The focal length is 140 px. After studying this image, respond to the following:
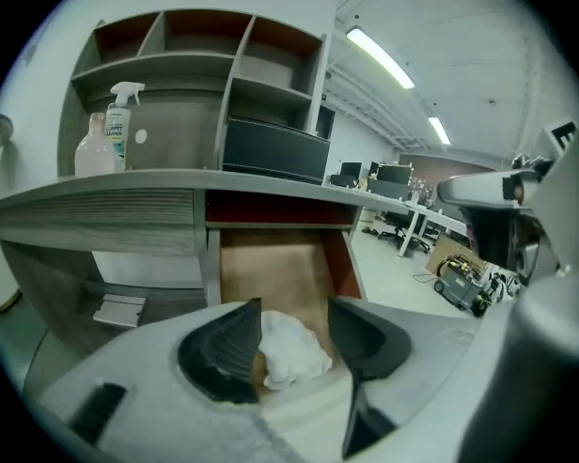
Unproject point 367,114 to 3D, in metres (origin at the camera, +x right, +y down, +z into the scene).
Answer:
(1.860, -2.809, 2.565)

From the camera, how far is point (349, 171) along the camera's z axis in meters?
2.706

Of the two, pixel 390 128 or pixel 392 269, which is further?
pixel 390 128

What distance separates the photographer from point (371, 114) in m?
2.512

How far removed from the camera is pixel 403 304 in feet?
3.113

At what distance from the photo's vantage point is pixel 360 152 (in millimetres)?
3309

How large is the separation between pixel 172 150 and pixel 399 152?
5774mm

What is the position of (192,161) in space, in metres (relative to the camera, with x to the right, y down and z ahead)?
(-0.327, -0.239, 0.397)

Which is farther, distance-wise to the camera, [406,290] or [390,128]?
[390,128]

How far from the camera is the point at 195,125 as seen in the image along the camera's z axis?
350mm

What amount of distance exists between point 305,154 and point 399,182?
2196mm

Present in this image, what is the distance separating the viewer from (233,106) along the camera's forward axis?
367 mm

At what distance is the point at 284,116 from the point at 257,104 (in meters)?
0.107

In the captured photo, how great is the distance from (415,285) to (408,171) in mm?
1501

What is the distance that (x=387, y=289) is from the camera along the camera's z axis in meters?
1.112

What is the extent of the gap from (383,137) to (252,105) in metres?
4.744

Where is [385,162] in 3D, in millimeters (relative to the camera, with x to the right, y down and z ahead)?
(2981, -2141, 3676)

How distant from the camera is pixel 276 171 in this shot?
0.260 meters

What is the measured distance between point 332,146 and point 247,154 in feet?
11.657

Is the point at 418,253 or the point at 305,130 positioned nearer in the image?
the point at 305,130

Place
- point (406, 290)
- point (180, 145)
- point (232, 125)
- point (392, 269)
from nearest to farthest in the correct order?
point (232, 125) → point (180, 145) → point (406, 290) → point (392, 269)

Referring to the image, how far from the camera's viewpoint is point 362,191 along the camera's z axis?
231.2 cm

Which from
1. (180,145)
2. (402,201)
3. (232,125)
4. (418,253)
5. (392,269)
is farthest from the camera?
(418,253)
